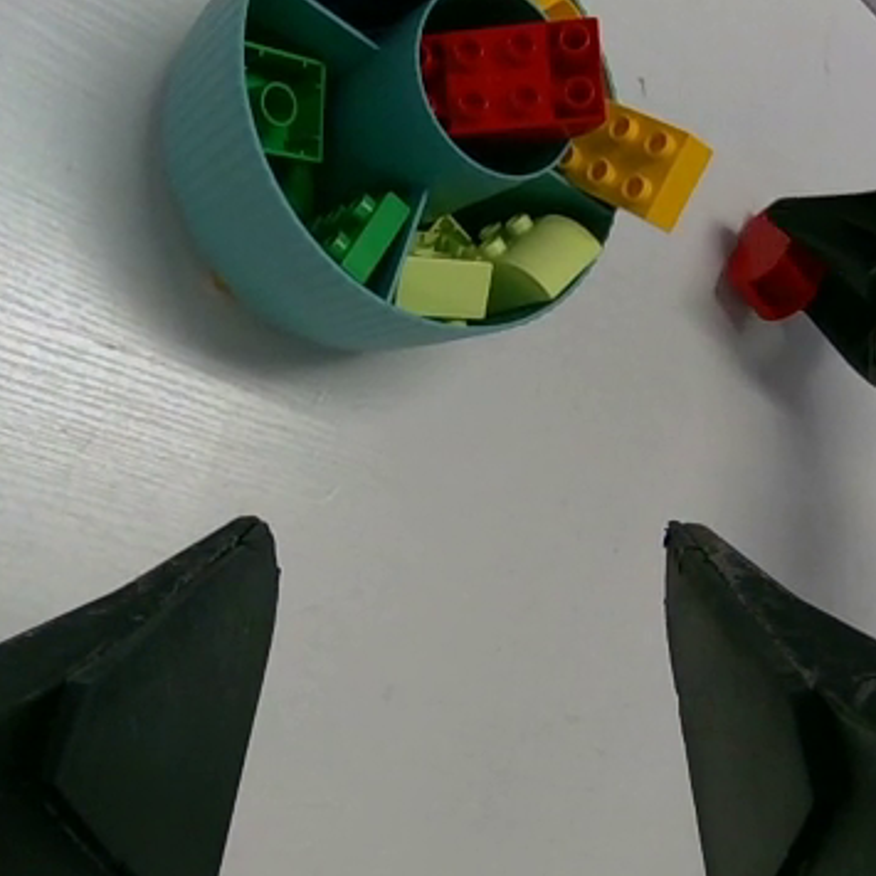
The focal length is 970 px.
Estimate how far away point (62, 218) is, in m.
0.329
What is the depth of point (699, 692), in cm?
12.3
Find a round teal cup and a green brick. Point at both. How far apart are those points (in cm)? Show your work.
Round teal cup: at (386, 141), depth ≈ 29.7 cm
Green brick: at (282, 80), depth ≈ 30.6 cm
Offset across the image ≈ 4.1 cm
Depth offset = 30.6 - 29.7 = 0.9 cm
Distance = √(offset across the image² + depth offset²) = √(4.1² + 0.9²) = 4.2 cm
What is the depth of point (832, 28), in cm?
61.3
